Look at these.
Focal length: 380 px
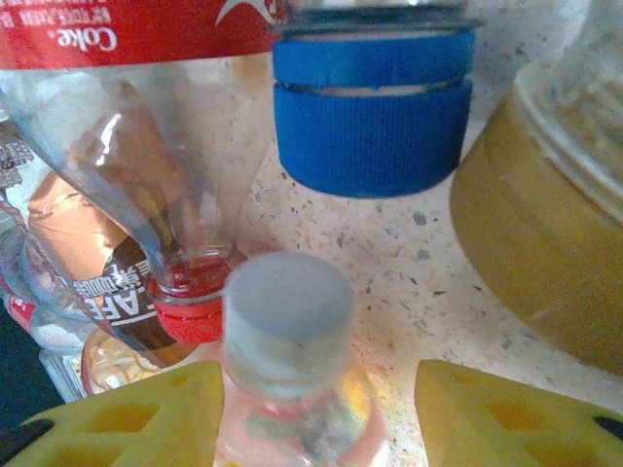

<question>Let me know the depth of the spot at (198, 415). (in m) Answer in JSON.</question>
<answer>{"answer_m": 0.075}</answer>
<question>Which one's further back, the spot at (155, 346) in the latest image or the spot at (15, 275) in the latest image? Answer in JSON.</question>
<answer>{"answer": "spot at (15, 275) in the latest image"}</answer>
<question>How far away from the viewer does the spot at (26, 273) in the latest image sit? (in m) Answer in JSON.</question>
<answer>{"answer_m": 0.173}</answer>
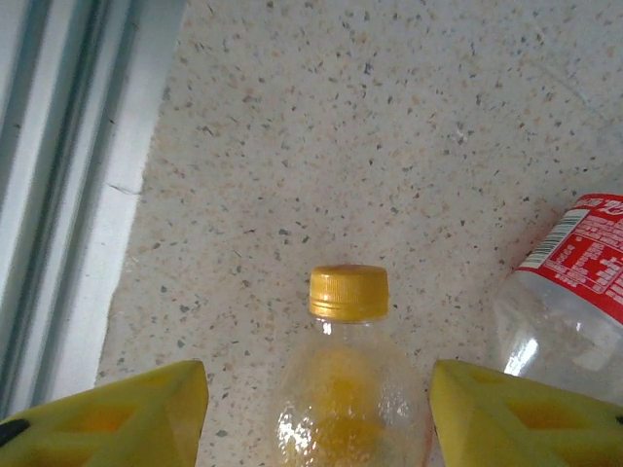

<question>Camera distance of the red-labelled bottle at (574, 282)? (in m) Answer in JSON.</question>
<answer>{"answer_m": 0.147}</answer>
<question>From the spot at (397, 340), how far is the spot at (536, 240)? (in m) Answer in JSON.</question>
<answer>{"answer_m": 0.088}</answer>
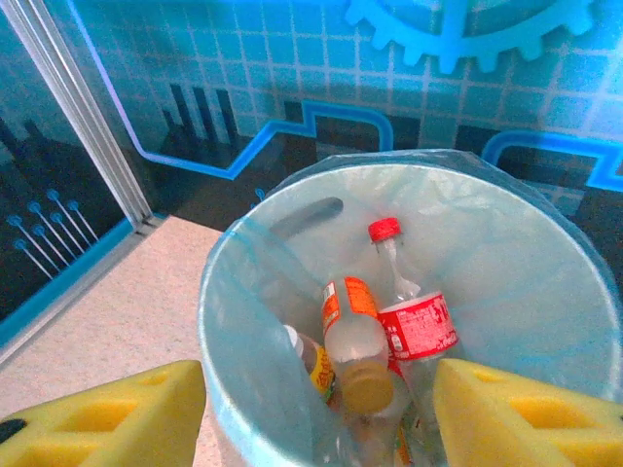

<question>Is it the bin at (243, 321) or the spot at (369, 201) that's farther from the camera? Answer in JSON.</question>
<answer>{"answer": "spot at (369, 201)"}</answer>
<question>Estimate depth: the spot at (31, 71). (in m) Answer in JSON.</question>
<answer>{"answer_m": 0.598}</answer>
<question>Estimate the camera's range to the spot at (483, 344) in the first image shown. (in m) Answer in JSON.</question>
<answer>{"answer_m": 0.099}</answer>
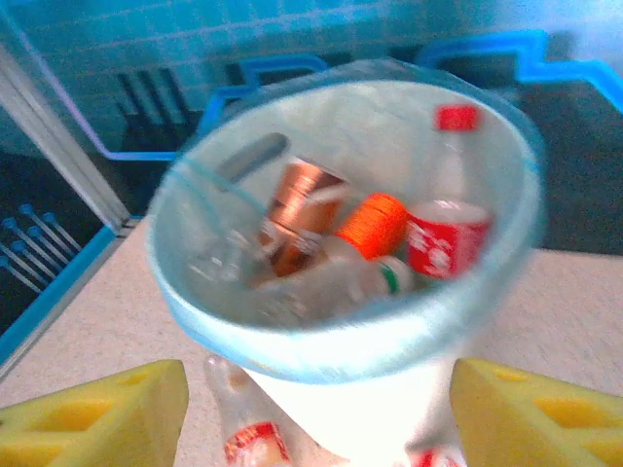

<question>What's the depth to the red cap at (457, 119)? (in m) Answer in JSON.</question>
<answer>{"answer_m": 0.281}</answer>
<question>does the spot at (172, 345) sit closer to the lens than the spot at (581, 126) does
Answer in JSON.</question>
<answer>{"answer": false}</answer>
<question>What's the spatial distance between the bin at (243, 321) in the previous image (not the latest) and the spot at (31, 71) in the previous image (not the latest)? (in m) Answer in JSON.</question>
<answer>{"answer_m": 0.603}</answer>
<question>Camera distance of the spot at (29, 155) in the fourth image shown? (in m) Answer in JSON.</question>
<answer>{"answer_m": 0.684}</answer>
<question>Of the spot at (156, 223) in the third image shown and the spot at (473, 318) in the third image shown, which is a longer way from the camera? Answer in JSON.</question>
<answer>{"answer": "spot at (156, 223) in the third image shown"}</answer>
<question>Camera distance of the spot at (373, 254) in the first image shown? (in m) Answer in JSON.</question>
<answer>{"answer_m": 0.111}</answer>
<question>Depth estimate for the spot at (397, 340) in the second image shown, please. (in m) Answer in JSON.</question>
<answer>{"answer_m": 0.186}</answer>
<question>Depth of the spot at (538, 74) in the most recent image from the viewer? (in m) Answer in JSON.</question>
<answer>{"answer_m": 0.379}</answer>
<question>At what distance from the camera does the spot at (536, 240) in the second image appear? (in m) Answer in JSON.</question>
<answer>{"answer_m": 0.192}</answer>
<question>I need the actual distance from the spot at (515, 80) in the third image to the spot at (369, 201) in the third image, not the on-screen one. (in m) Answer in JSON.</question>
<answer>{"answer_m": 0.173}</answer>
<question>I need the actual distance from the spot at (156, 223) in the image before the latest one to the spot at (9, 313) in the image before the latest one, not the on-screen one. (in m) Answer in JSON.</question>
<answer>{"answer_m": 0.301}</answer>
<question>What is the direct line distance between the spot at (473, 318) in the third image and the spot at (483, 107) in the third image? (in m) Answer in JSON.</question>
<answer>{"answer_m": 0.207}</answer>
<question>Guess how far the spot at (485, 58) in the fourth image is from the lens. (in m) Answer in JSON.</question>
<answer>{"answer_m": 0.385}</answer>
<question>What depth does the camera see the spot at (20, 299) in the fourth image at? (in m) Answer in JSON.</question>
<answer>{"answer_m": 0.693}</answer>
